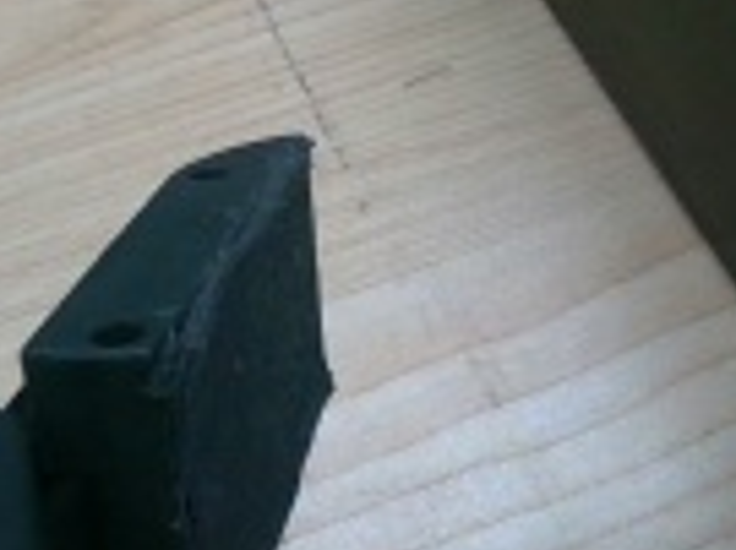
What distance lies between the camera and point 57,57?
0.811 feet

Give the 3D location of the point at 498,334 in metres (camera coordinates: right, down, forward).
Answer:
(0.022, 0.010, 0.192)

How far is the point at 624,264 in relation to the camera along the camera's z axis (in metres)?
0.20

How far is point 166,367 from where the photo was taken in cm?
7.7

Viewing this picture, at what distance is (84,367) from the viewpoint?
0.08 meters

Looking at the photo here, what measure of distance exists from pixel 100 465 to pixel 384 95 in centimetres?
16.0

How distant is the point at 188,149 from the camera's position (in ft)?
0.74

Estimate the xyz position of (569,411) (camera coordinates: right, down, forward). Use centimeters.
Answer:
(3.1, 2.1, 18.1)

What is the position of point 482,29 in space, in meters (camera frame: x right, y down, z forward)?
(0.024, -0.050, 0.239)

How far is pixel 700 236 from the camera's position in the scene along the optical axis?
7.83 inches

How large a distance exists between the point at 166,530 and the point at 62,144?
0.16 meters

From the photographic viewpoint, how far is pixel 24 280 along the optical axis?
211mm

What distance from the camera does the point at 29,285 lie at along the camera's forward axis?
210 millimetres

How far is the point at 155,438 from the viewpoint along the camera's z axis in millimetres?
77

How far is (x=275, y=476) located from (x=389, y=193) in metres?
0.12
